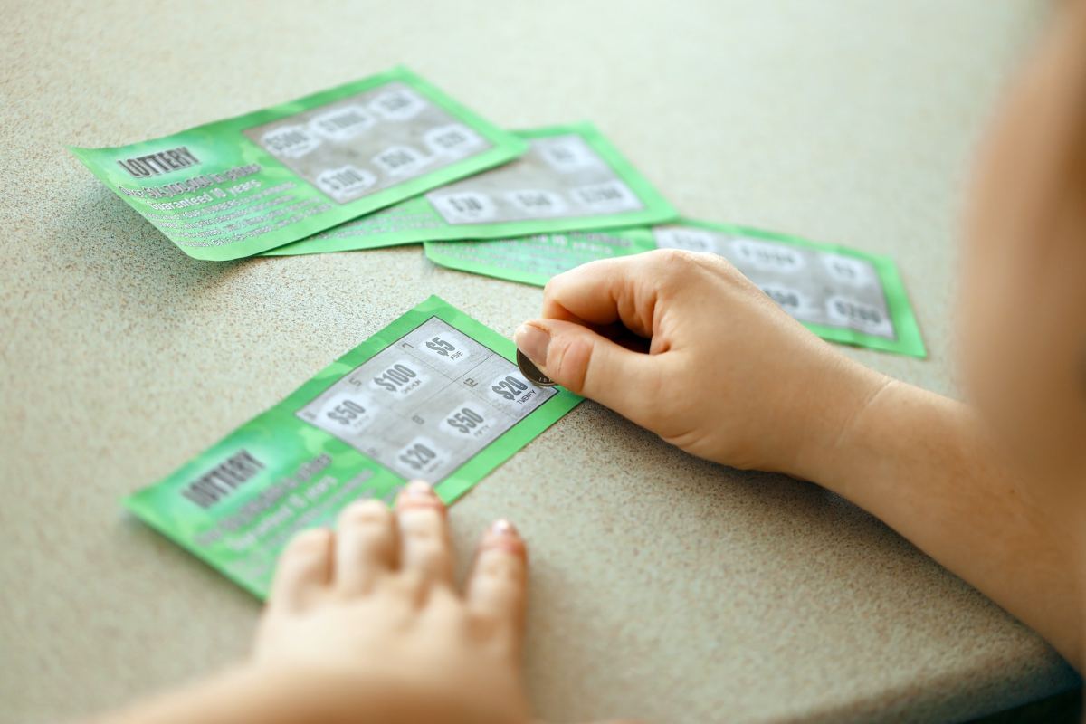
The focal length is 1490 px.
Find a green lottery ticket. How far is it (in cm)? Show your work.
Pixel: (759, 254)
Edges: (429, 245), (907, 298)
Apparent size = √((907 − 429)² + (298 − 245)²) = 481 px
Physical size ≈ 14.5 cm
Depth = focal length × physical size ÷ apparent size = 1490 × 14.5 ÷ 481 = 44.9 cm
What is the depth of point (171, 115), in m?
0.45
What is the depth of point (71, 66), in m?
0.46
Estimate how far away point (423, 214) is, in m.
0.43
